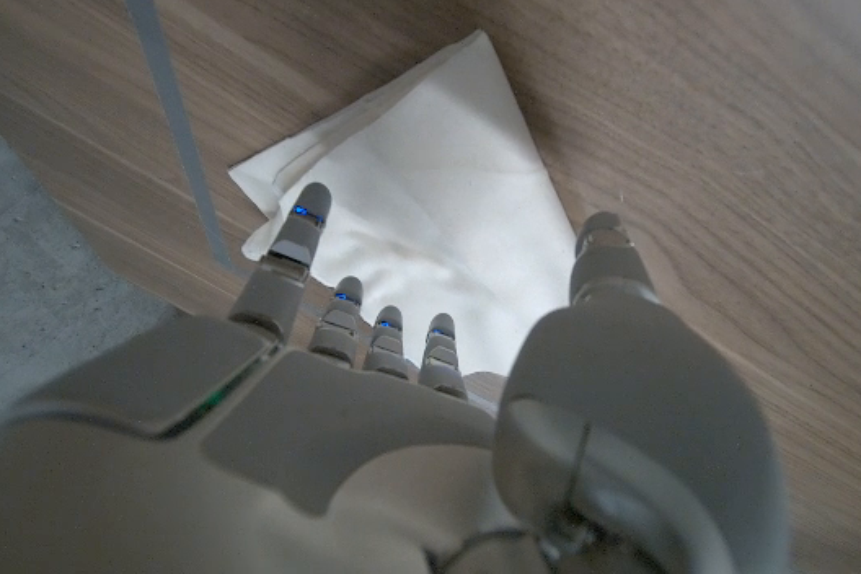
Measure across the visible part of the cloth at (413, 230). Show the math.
True span ~ 22.2 cm
Opposite edges: (345, 109), (493, 371)
Span in the image = sqrt((493 - 345)**2 + (371 - 109)**2) = 301 px
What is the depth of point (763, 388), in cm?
24.1
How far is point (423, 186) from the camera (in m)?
0.19
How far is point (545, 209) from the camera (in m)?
0.18
